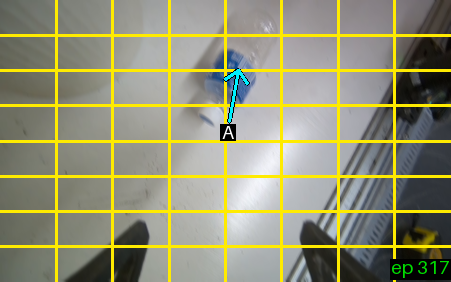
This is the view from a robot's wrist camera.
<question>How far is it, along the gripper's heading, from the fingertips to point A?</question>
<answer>15.4 cm</answer>
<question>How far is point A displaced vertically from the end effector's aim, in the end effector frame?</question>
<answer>7.2 cm up</answer>
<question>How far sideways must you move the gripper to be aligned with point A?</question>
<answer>1.9 cm right</answer>
